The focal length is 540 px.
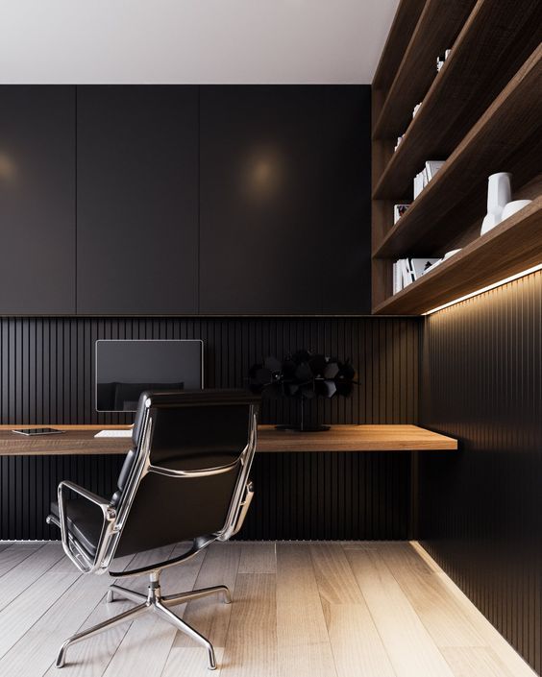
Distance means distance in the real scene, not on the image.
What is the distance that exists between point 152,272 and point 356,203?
1.23 m

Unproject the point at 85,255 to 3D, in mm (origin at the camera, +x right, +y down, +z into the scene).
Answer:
(-1055, -469, 3064)

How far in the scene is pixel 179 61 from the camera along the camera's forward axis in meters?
2.90

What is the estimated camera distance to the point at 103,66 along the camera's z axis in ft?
9.64

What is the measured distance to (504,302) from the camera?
7.26 feet

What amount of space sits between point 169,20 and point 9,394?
2.33 m

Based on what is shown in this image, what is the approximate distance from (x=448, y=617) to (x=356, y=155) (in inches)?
94.9

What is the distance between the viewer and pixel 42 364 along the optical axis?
338 cm

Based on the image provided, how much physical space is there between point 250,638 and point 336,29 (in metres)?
2.79

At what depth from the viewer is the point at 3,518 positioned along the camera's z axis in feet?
11.1

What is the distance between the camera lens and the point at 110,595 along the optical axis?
8.14ft

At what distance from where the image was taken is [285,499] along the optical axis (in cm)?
343

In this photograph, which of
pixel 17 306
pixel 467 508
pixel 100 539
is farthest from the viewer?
pixel 17 306

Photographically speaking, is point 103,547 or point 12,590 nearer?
point 103,547

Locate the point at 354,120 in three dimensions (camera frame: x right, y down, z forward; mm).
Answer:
(480, -1260, 3119)

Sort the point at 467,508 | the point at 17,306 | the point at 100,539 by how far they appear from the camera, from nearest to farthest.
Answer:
1. the point at 100,539
2. the point at 467,508
3. the point at 17,306

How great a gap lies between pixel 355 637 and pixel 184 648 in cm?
68

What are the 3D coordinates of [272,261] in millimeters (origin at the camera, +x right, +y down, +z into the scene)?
(8, -439, 3080)

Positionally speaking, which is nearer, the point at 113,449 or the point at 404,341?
the point at 113,449

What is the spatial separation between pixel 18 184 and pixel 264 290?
1521 mm

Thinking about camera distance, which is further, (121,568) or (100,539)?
(121,568)

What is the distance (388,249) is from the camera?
2.97m

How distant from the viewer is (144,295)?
3.06m
